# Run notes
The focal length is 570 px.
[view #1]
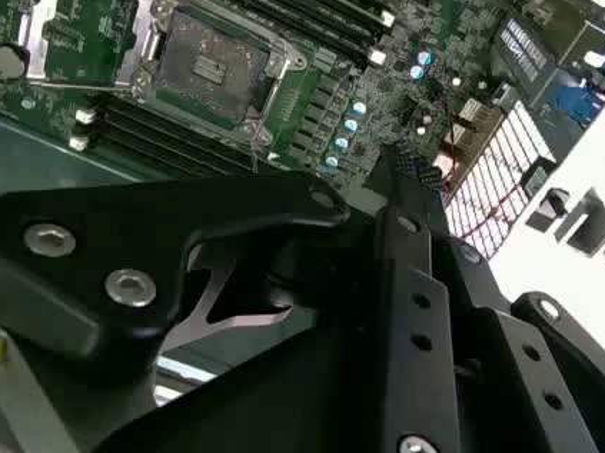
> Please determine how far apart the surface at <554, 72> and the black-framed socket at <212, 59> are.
Approximately 8.0 in.
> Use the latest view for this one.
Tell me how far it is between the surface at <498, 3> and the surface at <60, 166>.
Approximately 11.4 in.
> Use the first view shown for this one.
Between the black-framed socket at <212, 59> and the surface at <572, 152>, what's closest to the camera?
The surface at <572, 152>, I think.
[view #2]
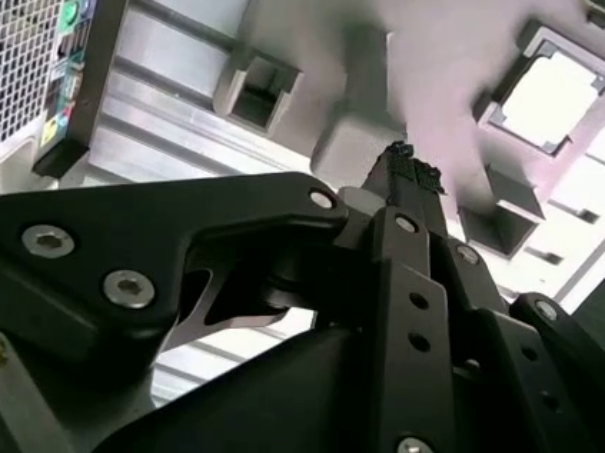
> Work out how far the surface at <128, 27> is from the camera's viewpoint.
Around 13.2 in.
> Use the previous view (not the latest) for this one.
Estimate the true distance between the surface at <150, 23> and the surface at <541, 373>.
It comes to 12.3 in.
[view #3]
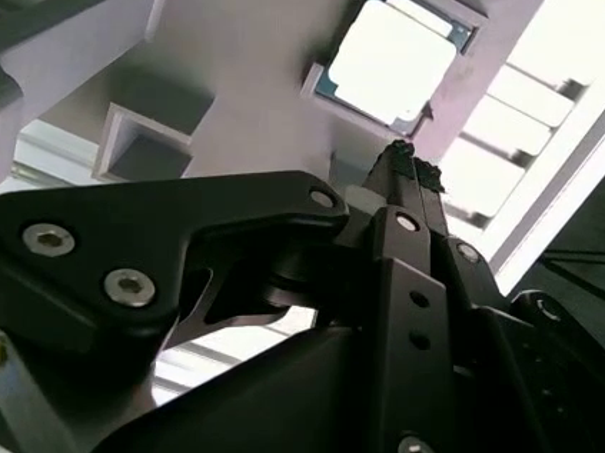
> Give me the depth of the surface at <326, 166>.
I'd say 10.9 in.
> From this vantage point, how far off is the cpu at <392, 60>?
Roughly 9.0 in.
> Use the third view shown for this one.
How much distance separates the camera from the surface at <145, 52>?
Its depth is about 10.1 in.
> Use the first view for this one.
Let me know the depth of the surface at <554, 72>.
8.8 in from the camera.
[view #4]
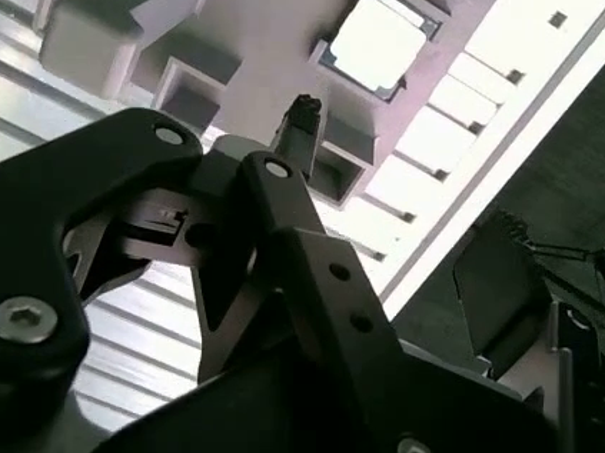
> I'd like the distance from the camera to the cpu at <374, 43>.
12.3 in or so.
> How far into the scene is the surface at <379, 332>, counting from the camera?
The camera is 3.1 in from the surface at <379, 332>.
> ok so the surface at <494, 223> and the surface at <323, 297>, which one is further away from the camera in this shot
Farther: the surface at <494, 223>
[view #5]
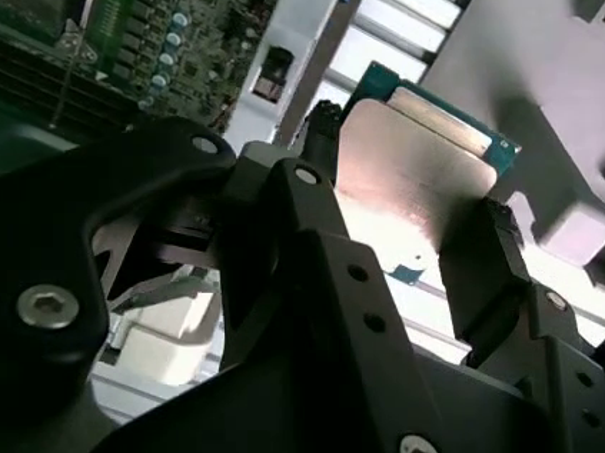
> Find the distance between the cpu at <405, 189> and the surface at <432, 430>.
Close to 3.3 in.
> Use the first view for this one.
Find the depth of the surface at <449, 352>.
Estimated at 3.2 in.
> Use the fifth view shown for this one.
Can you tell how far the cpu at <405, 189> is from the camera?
Close to 5.6 in.
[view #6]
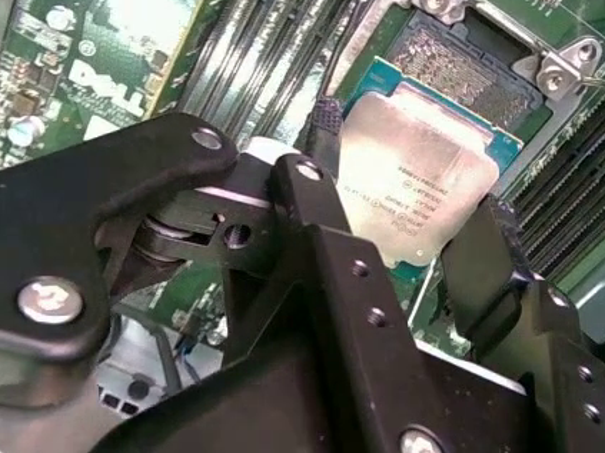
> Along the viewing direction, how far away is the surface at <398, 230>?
Somewhere near 6.0 in.
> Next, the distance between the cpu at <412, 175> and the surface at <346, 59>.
Approximately 2.3 in.
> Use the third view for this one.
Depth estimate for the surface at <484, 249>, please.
Roughly 11.9 in from the viewpoint.
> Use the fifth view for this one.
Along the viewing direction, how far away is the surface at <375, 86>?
Its depth is about 5.3 in.
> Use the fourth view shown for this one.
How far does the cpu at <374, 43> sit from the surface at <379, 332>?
Roughly 10.3 in.
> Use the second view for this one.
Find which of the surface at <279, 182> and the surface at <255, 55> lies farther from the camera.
The surface at <255, 55> is further away.
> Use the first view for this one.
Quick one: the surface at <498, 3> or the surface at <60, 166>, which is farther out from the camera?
The surface at <60, 166> is deeper.
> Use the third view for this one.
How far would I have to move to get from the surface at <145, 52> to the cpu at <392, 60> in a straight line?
~4.3 in
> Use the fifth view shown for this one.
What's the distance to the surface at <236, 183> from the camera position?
Approximately 4.4 in.
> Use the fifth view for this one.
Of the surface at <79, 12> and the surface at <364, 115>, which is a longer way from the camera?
Probably the surface at <79, 12>.
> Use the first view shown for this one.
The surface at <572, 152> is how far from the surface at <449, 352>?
Just about 5.6 in.
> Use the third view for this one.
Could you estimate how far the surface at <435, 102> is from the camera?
Approximately 9.9 in.
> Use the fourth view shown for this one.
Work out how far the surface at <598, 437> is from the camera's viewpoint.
It's 3.0 in away.
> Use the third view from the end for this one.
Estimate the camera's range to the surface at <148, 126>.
I'd estimate 4.2 in.
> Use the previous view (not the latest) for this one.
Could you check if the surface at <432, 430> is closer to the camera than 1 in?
No.
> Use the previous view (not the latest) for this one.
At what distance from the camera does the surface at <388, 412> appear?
Maybe 2.5 in.
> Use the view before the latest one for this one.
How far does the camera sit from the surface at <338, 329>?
That's 2.9 in.
